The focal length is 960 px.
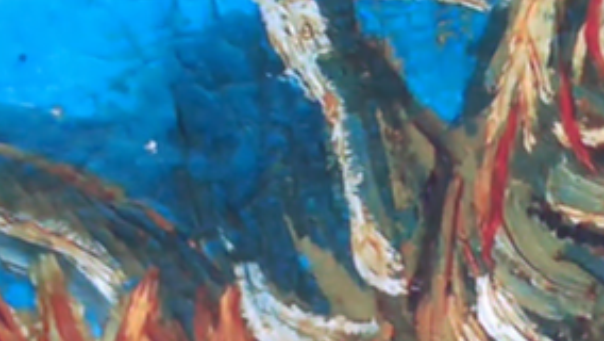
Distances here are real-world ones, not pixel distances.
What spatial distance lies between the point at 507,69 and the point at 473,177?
40mm

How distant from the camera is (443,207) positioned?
0.336 metres

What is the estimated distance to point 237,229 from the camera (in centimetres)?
35.0

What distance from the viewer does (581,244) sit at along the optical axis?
328 mm

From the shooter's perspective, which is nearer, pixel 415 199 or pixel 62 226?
pixel 415 199

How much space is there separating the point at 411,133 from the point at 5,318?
0.158 m

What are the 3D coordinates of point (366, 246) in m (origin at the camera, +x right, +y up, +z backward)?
(0.023, -0.027, -0.342)

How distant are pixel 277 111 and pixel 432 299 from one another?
86mm

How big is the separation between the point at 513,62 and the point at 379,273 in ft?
0.290

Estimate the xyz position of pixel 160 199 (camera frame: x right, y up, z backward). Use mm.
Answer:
(-49, -10, -354)

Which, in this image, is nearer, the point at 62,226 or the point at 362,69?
the point at 362,69

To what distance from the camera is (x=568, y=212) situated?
12.91 inches

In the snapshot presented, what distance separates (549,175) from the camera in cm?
32.8

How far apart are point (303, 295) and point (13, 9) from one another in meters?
0.143

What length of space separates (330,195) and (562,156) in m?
0.083

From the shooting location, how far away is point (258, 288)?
35.0 cm

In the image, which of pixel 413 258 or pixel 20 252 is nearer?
pixel 413 258

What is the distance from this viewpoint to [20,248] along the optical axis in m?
0.364

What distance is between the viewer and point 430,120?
0.335m

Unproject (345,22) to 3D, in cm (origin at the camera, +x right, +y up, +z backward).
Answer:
(1.5, 5.2, -33.8)

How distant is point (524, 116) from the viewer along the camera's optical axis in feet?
1.077
